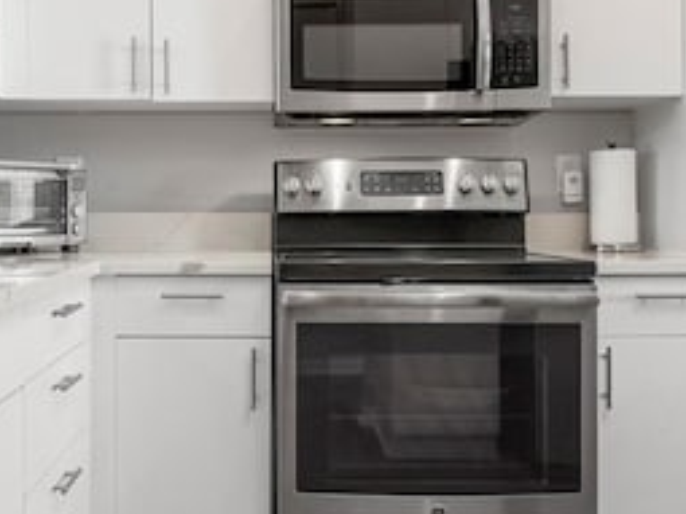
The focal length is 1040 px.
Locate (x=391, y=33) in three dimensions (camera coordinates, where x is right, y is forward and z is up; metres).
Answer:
(0.12, 2.68, 0.58)

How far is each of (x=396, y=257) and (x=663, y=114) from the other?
2.98 feet

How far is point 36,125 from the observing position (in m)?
3.02

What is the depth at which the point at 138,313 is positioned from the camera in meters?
2.48

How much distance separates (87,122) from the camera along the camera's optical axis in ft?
9.93

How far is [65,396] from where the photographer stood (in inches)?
84.4

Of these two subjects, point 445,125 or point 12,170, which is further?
point 445,125

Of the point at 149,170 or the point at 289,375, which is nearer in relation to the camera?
the point at 289,375

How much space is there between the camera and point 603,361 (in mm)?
2541

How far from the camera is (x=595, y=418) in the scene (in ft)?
8.11

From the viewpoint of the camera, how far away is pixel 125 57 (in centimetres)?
271

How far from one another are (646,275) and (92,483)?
1.40 meters

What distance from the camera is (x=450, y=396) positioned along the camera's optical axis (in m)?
2.45

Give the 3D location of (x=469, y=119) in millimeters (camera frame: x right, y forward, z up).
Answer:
(348, 2918, 385)

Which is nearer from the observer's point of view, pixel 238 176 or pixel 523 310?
pixel 523 310

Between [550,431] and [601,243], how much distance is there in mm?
673

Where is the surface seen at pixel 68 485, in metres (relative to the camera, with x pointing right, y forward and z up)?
(-0.57, 2.16, -0.47)

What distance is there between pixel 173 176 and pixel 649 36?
1.38 meters

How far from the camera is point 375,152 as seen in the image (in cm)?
308

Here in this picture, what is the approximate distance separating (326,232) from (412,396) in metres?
0.56

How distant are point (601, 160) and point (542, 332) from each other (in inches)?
27.3
